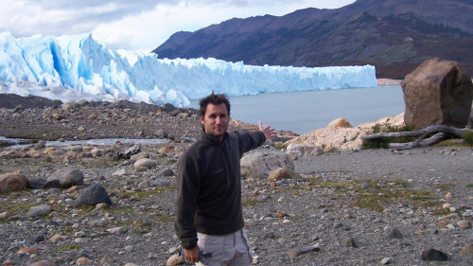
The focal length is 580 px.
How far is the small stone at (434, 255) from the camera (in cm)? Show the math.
Opposite edges: (420, 255), (448, 255)
True size ≈ 18.5 cm
Size in the image = 448 − 420 = 28 px
Distance from the camera = focal length × true size ÷ size in the image = 580 × 18.5 ÷ 28 = 383.2 cm
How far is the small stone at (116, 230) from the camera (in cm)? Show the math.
Opposite edges: (106, 231), (126, 229)
True size ≈ 17.2 cm
Size in the image = √((126 − 106)² + (231 − 229)²) = 20 px
Distance from the camera = focal length × true size ÷ size in the image = 580 × 17.2 ÷ 20 = 498.8 cm
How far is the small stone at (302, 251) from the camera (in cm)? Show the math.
Opposite edges: (287, 254), (320, 246)
True size ≈ 24.8 cm
Size in the image = √((320 − 287)² + (254 − 246)²) = 34 px
Distance from the camera = focal length × true size ÷ size in the image = 580 × 24.8 ÷ 34 = 423.1 cm
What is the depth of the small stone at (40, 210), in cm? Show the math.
Opposite edges: (27, 213), (53, 209)
True size ≈ 25.2 cm
Size in the image = √((53 − 27)² + (213 − 209)²) = 26 px
Distance from the camera = focal length × true size ÷ size in the image = 580 × 25.2 ÷ 26 = 562.2 cm
